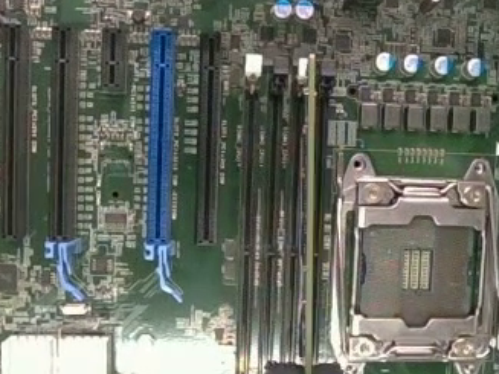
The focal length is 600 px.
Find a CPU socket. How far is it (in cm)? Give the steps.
Location: (415, 296)
Opposite edges: (416, 359), (421, 179)
Apparent size = sqrt((421 - 416)^2 + (359 - 179)^2) = 180 px
Actual size ≈ 8.3 cm
Distance from the camera = focal length * actual size / apparent size = 600 * 8.3 / 180 = 27.7 cm
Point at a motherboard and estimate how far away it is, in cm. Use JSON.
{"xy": [193, 164], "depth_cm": 26.6}
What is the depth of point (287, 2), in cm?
25.6
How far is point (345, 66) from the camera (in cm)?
26.9
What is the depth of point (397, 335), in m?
0.27
